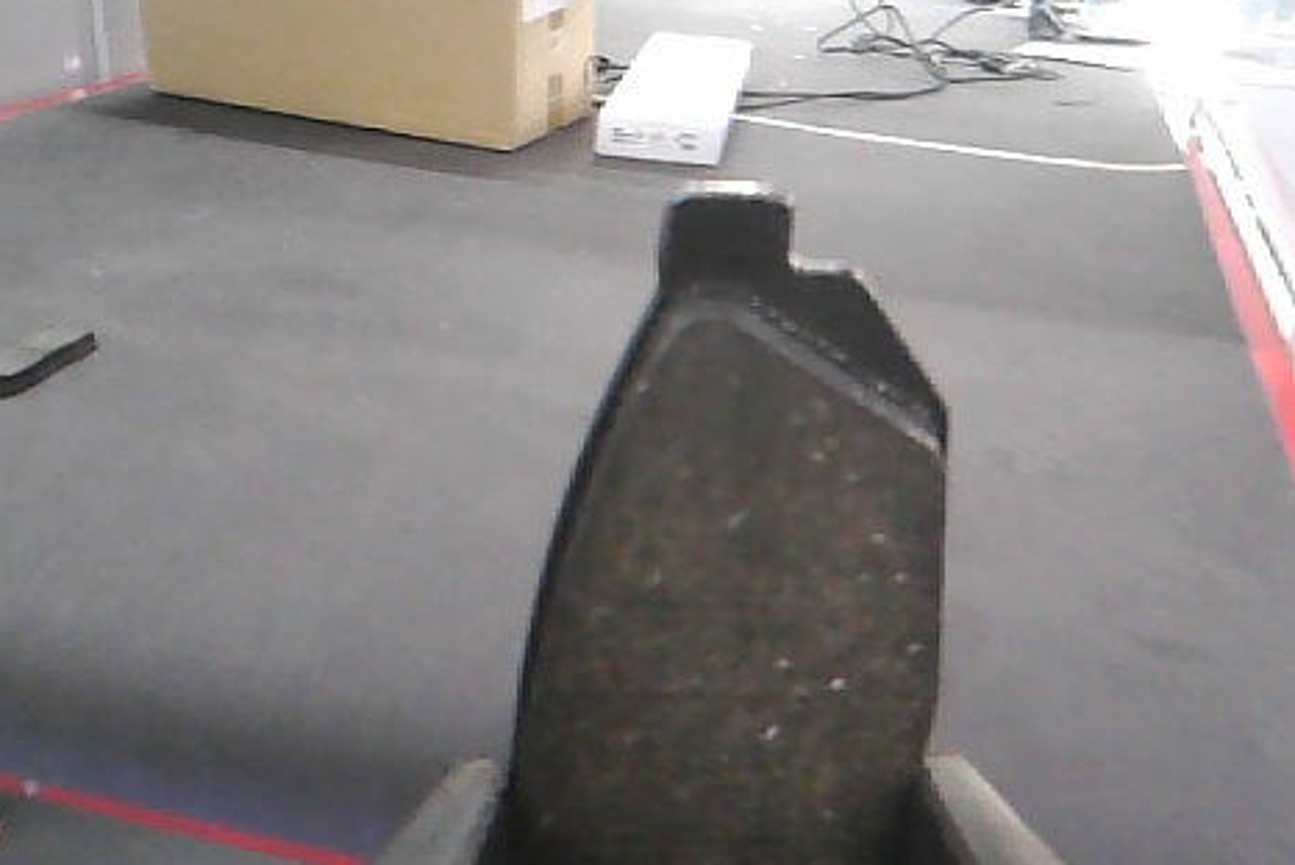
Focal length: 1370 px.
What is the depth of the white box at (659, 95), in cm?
161.0
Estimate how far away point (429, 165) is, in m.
1.440
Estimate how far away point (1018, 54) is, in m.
2.435
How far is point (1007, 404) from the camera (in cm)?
98.1
